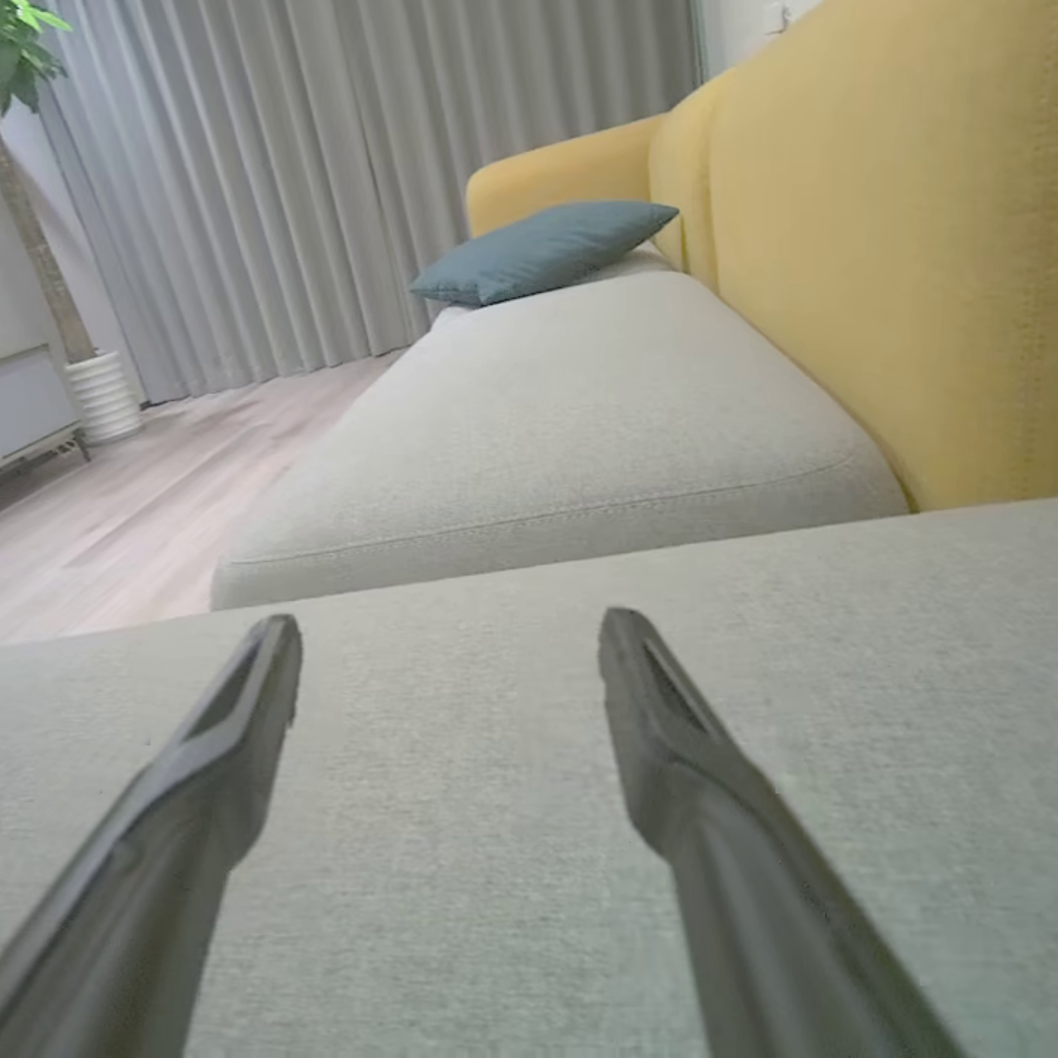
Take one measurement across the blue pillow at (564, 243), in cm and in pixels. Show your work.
Physical size: about 54.8 cm
Edge pixels: (429, 298), (662, 204)
Apparent size = sqrt((662 - 429)^2 + (298 - 204)^2) = 251 px
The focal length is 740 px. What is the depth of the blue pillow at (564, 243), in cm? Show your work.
Depth = focal length * physical size / apparent size = 740 * 54.8 / 251 = 161.6 cm
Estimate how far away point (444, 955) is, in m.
0.181
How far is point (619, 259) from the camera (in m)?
1.614
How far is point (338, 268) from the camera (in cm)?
360.3
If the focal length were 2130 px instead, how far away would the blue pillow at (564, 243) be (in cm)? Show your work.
Depth = focal length * physical size / apparent size = 2130 * 54.8 / 251 = 465.0 cm
